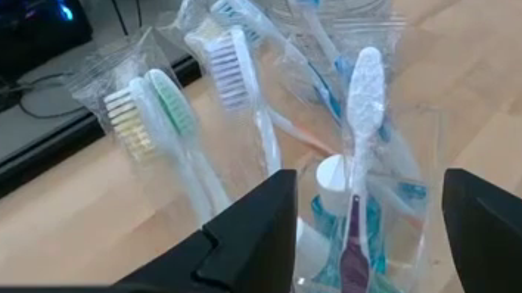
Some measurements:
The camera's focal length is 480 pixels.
Q1. Euclidean distance, fingertips → the toothbrush at pixel (367,84), in inches? Number only.
A1. 2.5

